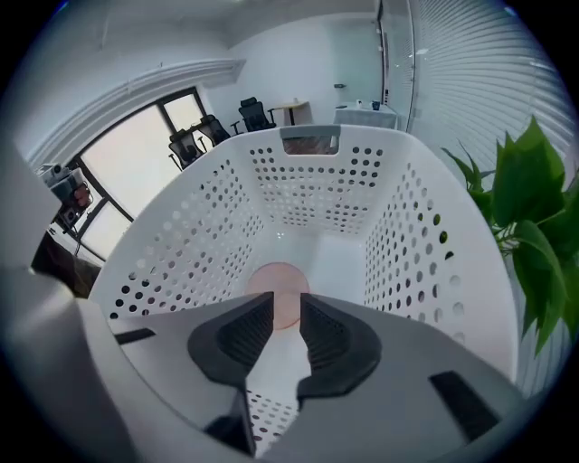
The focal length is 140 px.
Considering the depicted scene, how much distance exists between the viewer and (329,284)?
0.231m

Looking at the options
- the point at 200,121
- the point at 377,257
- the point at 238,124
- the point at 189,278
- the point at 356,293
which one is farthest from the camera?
the point at 238,124

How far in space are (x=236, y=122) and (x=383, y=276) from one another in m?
3.178

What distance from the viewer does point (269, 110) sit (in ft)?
7.244

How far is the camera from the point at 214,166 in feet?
0.567

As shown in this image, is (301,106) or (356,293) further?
(301,106)

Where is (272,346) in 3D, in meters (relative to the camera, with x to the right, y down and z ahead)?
(-0.023, 0.196, 0.183)

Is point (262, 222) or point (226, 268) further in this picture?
point (262, 222)

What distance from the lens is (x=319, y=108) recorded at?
223.3 centimetres

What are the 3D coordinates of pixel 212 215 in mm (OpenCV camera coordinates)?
(-108, -17, 183)

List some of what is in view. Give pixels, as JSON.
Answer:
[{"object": "cup", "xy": [276, 279]}]

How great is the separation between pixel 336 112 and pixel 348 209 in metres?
1.482

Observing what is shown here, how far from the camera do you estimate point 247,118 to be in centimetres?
230.3

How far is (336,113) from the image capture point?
1104 millimetres

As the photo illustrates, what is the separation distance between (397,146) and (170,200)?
269 mm

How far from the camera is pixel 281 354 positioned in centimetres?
17.3

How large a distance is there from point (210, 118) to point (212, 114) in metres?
0.410

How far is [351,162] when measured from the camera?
163 mm
